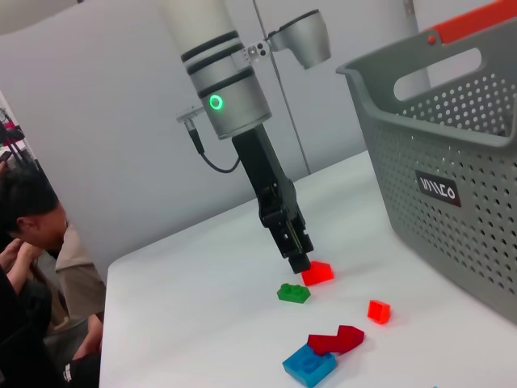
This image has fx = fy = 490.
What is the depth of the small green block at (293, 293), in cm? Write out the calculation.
True span: about 3.4 cm
Edge pixels: (278, 291), (309, 295)
Span in the image = sqrt((309 - 278)^2 + (295 - 291)^2) = 31 px
Depth = focal length * true span / span in the image = 490 * 3.4 / 31 = 53.7 cm
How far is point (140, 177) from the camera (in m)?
0.793
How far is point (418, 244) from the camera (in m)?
0.491
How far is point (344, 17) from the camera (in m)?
0.815
